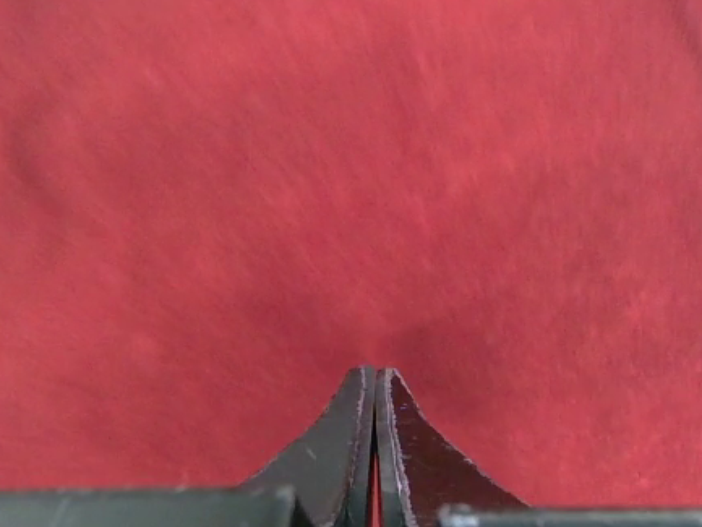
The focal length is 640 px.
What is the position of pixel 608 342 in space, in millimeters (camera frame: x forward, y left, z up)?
(165, -68, -21)

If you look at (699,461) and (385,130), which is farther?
(699,461)

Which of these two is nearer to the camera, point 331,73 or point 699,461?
point 331,73

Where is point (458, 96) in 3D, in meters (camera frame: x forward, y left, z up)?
(0.151, -0.025, 0.039)

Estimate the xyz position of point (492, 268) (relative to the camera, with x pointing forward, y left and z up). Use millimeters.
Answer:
(160, -36, -1)

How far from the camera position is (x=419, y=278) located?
160 mm

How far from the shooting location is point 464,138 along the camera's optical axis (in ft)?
0.503

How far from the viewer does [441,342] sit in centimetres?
16.4

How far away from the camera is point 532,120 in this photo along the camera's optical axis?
0.153 m

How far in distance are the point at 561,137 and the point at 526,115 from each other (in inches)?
0.41

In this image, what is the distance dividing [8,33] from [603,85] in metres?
0.136

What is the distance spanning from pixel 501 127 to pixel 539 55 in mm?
18

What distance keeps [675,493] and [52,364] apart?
0.573 ft

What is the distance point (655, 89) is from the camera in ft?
0.498

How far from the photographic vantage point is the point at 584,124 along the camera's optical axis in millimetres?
153

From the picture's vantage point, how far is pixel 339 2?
0.147 meters

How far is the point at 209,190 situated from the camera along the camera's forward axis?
15.5 centimetres

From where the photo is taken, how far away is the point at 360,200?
156mm

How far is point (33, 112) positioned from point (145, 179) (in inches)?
1.11

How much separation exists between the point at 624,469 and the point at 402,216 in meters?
0.096
